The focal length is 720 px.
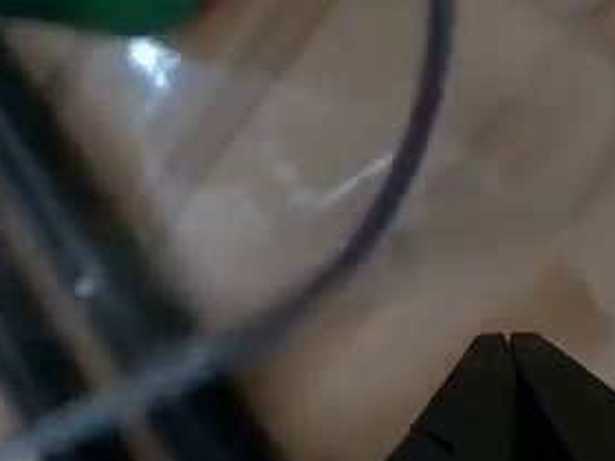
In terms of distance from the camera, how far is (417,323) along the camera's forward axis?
18.4 centimetres

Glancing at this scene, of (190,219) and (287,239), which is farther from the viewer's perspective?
(190,219)

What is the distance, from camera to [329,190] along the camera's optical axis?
0.200 meters

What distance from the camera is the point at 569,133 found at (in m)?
0.158

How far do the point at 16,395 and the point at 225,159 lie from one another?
10.7 cm

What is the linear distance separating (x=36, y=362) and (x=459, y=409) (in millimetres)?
203

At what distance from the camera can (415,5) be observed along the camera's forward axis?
0.181m

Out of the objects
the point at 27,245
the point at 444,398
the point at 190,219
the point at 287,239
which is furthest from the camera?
the point at 27,245

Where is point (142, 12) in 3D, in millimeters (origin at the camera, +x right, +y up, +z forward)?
(-45, 61, 212)

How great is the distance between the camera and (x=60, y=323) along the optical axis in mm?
249

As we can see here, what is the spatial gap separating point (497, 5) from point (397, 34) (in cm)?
2.8

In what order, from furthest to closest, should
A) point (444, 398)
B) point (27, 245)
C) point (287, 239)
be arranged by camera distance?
1. point (27, 245)
2. point (287, 239)
3. point (444, 398)

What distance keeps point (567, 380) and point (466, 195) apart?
0.098 meters

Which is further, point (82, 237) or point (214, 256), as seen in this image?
point (82, 237)

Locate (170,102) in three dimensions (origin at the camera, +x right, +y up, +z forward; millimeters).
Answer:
(-41, 40, 235)

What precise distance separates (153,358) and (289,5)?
0.366 ft

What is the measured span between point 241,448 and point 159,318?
2.00 inches

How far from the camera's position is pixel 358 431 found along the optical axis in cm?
19.7

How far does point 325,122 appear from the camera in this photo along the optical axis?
0.200m

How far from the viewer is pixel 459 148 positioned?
176 mm

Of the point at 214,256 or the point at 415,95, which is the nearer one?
the point at 415,95

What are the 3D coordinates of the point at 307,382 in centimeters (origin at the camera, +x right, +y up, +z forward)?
(0.1, -4.4, 20.7)

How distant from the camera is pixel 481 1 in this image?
0.171m
